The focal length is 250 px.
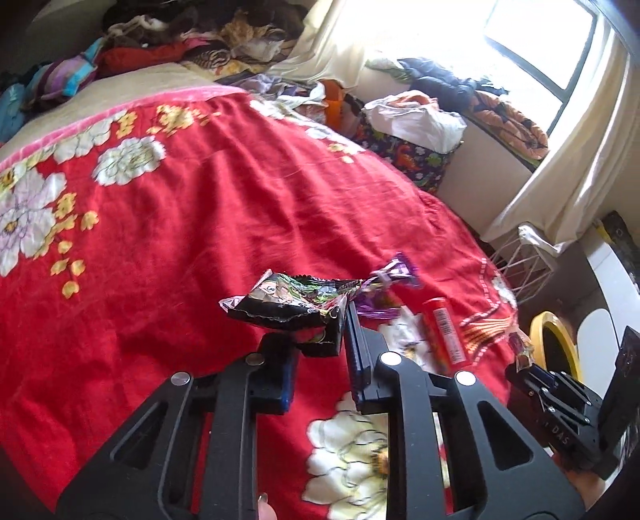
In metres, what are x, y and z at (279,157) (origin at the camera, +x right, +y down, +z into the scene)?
(-0.054, -0.132, 0.311)

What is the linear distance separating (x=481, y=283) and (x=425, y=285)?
0.133 m

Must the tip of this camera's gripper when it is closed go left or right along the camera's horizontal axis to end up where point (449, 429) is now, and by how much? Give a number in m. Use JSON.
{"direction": "right", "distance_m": 0.038}

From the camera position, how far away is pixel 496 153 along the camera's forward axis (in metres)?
1.033

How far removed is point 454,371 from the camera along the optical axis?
0.168m

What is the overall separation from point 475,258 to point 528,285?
1.049 m

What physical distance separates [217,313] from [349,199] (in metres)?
0.205

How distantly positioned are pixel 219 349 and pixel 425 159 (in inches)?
43.45

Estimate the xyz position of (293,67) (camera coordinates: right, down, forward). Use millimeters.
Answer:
(-157, -1130, 1166)

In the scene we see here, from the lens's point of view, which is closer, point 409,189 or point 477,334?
point 477,334

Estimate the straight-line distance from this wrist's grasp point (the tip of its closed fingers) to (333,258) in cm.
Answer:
9.9

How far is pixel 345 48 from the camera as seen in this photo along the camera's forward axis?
1160mm

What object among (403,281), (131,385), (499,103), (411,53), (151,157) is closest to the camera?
(131,385)

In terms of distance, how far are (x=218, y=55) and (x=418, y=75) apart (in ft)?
3.834

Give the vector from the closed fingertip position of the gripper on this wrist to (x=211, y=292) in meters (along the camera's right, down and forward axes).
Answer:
(-0.070, -0.011, 0.016)

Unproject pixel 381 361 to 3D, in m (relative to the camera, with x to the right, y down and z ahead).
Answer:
(0.020, 0.034, 0.072)

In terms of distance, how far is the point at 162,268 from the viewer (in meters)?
0.152

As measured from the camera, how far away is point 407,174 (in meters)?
1.049

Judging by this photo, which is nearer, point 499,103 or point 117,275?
point 117,275

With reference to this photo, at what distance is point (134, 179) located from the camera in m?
0.211

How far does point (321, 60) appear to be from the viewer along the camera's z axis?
1.185 m

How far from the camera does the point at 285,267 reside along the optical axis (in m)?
0.184

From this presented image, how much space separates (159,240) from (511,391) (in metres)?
0.416

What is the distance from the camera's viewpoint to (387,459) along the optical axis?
118 mm

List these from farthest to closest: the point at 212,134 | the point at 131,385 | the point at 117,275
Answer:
the point at 212,134
the point at 117,275
the point at 131,385

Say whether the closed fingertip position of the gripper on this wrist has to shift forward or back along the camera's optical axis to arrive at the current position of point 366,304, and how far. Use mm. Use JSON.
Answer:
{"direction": "forward", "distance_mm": 63}

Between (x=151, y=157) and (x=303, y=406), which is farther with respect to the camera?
(x=151, y=157)
